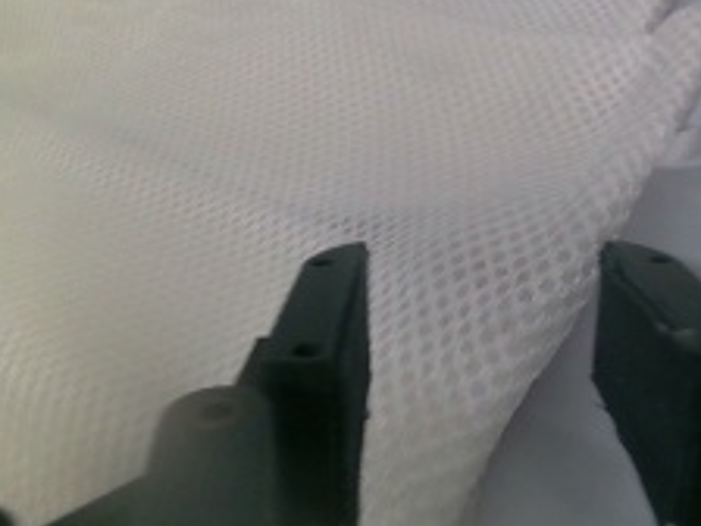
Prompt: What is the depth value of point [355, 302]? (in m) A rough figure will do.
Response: 0.09 m.

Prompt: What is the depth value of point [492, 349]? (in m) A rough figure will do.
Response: 0.13 m.

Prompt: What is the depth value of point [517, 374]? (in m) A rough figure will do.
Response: 0.13 m.

